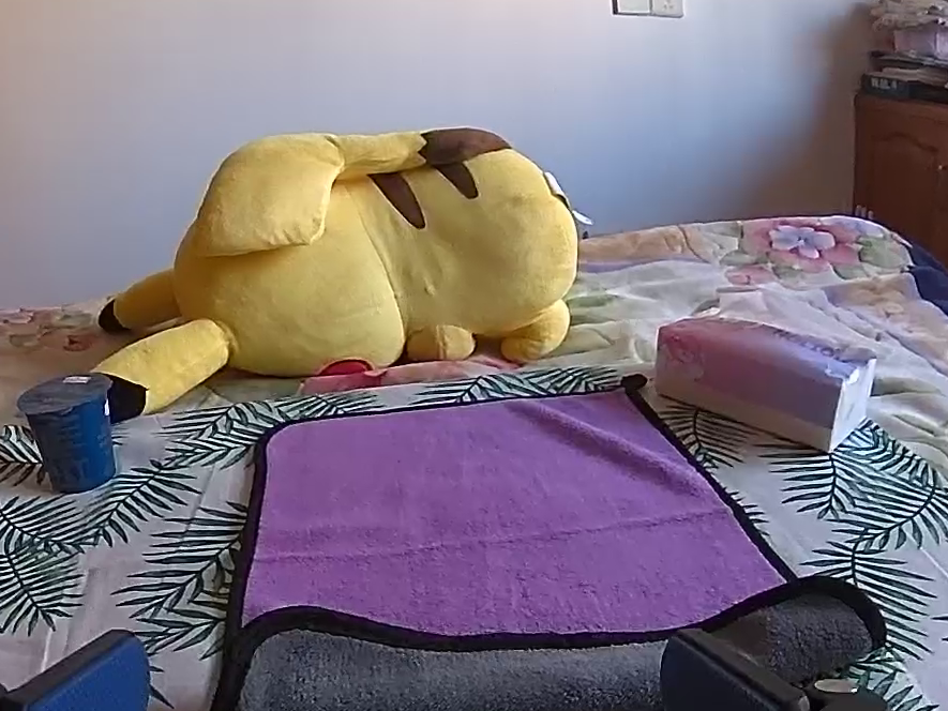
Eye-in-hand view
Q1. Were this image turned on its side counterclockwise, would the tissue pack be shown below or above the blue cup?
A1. above

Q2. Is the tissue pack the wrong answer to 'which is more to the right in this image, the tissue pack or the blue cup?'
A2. no

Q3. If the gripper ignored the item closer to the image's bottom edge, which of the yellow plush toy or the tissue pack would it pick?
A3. the yellow plush toy

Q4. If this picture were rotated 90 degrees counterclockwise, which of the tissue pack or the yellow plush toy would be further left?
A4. the yellow plush toy

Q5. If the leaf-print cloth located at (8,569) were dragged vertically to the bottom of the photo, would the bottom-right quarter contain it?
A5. no

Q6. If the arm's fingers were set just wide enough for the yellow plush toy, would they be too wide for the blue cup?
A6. yes

